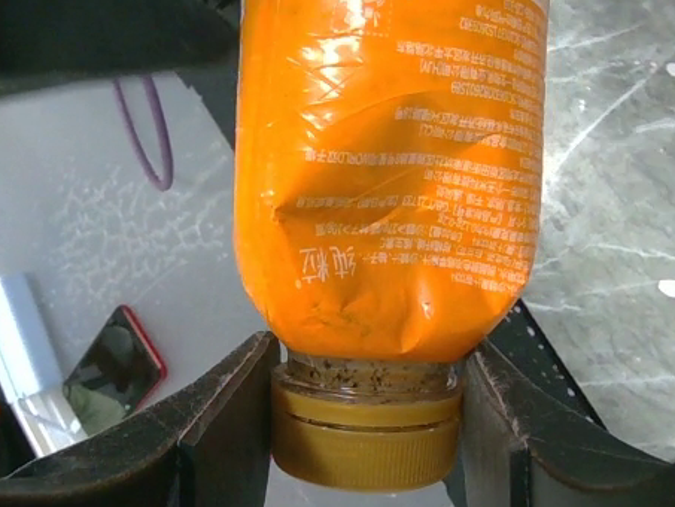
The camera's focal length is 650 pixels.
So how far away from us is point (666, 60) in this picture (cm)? 30
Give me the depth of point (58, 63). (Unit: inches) 6
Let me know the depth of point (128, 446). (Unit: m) 0.08
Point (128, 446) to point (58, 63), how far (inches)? 4
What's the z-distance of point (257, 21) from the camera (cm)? 12
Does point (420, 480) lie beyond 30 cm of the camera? No.
